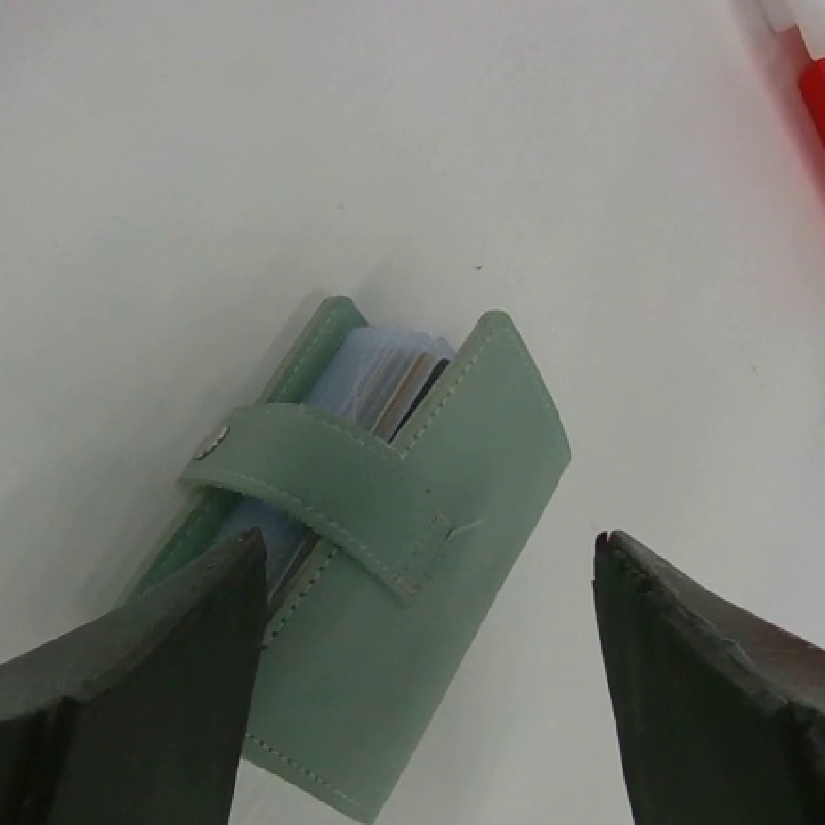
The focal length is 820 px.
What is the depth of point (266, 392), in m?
0.20
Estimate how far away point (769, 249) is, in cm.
32.4
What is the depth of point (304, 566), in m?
0.16
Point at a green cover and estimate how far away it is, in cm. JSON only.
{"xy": [420, 507], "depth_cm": 17.0}
